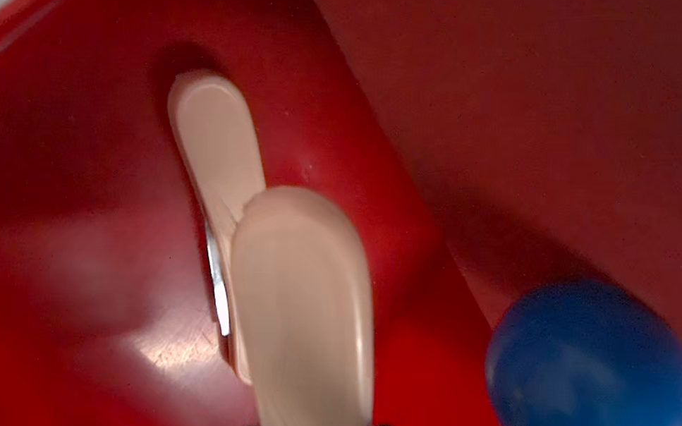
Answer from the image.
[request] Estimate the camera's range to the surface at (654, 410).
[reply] 74mm
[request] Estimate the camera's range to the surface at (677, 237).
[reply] 64mm
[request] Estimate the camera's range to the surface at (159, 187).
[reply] 138mm
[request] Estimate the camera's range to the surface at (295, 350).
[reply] 83mm
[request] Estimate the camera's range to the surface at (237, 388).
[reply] 179mm
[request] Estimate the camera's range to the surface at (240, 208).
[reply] 145mm
